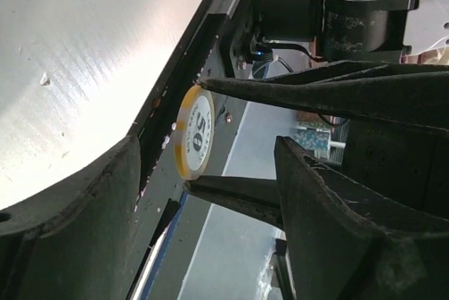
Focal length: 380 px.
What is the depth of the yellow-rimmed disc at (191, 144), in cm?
15.1
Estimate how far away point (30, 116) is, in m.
0.164
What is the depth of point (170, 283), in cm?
30.3
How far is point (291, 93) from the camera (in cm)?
14.1
